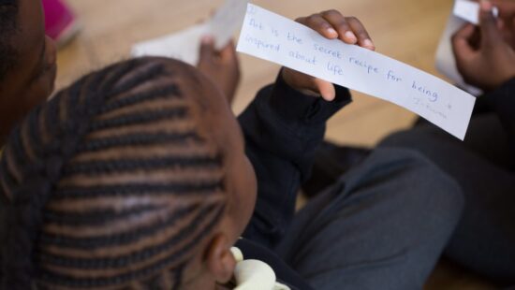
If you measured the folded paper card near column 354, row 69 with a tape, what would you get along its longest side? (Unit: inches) 8 inches
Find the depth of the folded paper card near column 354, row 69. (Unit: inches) 27 inches
